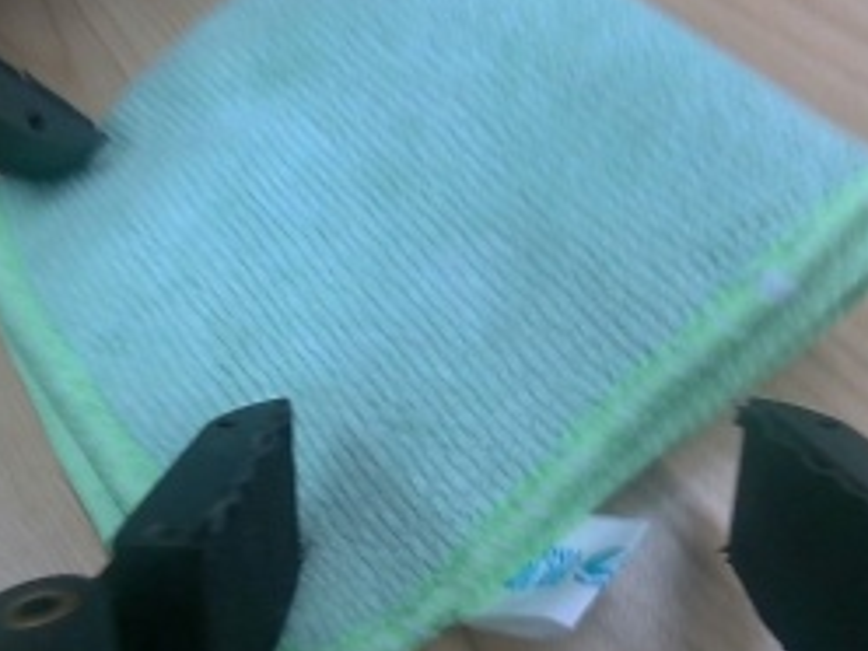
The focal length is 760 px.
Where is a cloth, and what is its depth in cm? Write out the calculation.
Pixel: (411, 253)
Endpoints: (77, 495), (720, 52)
Apparent size = √((720 - 77)² + (495 - 52)²) = 781 px
Real size ≈ 12.9 cm
Depth = focal length · real size / apparent size = 760 · 12.9 / 781 = 12.6 cm
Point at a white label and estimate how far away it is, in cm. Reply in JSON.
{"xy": [568, 575], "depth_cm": 11.2}
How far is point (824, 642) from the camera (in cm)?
7.5
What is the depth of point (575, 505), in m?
0.114
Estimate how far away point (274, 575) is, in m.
0.085
